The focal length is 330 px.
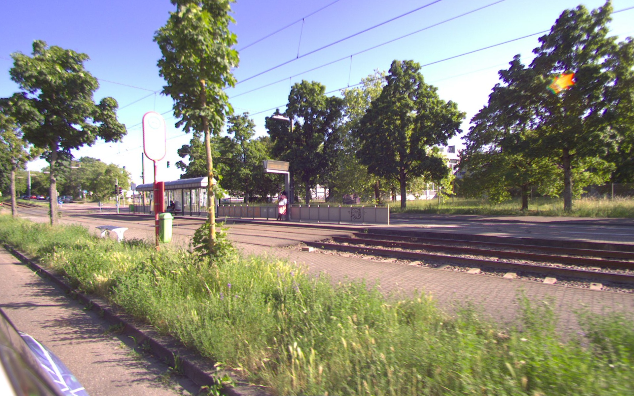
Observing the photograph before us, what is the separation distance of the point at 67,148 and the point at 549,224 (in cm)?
2225

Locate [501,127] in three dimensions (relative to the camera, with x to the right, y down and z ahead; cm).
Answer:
(1592, -565, 2764)

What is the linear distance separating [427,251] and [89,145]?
1325 cm

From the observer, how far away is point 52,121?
38.1 ft

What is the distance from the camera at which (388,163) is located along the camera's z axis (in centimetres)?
2766

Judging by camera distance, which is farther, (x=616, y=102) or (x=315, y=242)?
(x=616, y=102)

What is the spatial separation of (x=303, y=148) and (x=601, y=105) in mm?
23477

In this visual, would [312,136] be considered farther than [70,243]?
Yes

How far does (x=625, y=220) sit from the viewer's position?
17.1 metres

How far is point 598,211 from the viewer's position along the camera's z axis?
64.8 feet

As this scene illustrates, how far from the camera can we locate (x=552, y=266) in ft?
23.6

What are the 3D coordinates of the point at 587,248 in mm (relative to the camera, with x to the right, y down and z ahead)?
(7340, 1343, 8766)

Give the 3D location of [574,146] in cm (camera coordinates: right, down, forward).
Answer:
(1658, -311, 2083)

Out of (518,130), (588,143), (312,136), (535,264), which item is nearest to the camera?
(535,264)

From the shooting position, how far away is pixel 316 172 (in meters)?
37.5

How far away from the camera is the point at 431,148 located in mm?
31546

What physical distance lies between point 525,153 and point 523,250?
61.5 feet

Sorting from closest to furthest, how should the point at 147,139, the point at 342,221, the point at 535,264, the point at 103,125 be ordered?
the point at 535,264
the point at 147,139
the point at 103,125
the point at 342,221

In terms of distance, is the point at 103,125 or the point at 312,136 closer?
the point at 103,125

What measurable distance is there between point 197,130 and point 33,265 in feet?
19.3

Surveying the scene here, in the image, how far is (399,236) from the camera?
12.5 meters

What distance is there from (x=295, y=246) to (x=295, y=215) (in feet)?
27.2

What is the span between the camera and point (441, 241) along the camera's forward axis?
11.0m
